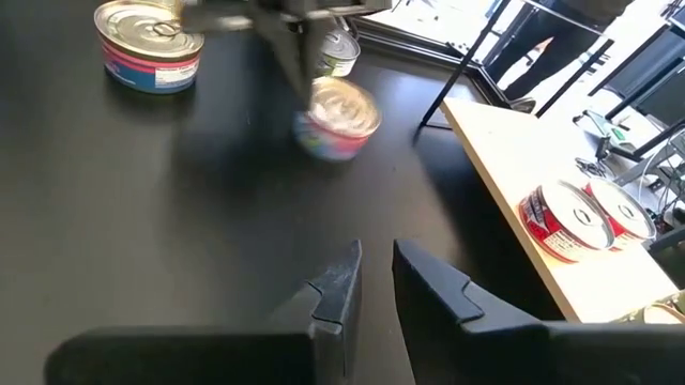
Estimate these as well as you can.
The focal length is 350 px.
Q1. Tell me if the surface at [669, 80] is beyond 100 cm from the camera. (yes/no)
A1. yes

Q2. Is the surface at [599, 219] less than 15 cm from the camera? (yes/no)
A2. no

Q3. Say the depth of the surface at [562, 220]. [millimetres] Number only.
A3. 322

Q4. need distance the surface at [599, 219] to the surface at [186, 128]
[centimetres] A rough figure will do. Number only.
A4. 41

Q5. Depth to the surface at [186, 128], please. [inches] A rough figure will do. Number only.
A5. 12

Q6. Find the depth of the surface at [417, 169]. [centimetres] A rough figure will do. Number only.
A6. 41

